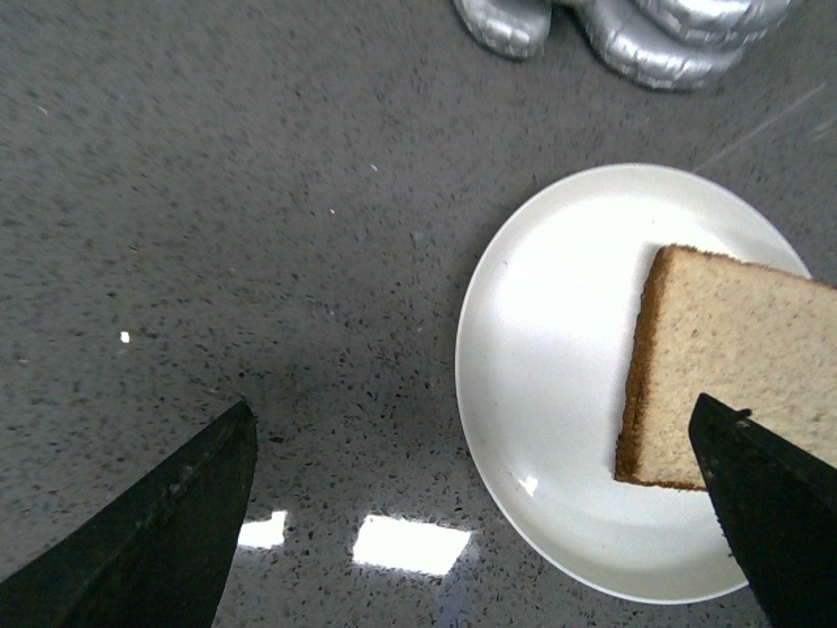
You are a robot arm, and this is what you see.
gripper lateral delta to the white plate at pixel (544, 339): right: 4.6 centimetres
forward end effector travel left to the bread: 11.9 centimetres
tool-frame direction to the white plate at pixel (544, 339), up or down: down
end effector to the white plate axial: 11.7 centimetres
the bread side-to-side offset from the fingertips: right: 13.4 centimetres
